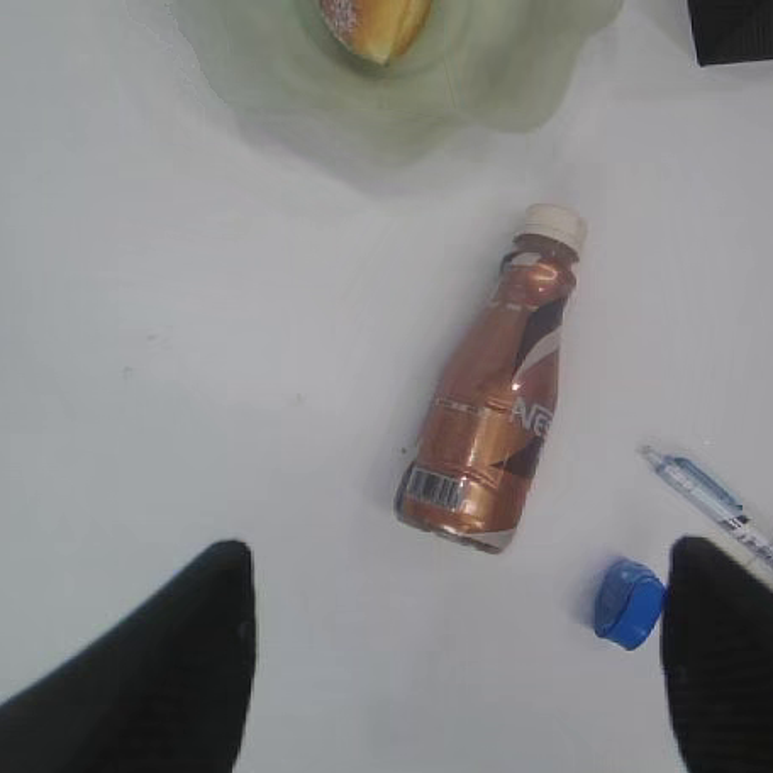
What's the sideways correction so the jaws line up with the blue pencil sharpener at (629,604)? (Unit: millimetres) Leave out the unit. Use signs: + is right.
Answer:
+82
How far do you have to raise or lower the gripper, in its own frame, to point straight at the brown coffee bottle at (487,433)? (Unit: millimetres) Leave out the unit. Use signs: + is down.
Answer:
+80
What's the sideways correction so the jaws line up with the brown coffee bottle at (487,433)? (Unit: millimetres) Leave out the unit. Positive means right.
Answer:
+14
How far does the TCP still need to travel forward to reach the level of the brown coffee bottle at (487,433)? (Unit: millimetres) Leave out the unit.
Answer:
230
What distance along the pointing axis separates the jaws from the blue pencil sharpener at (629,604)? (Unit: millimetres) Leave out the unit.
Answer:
224
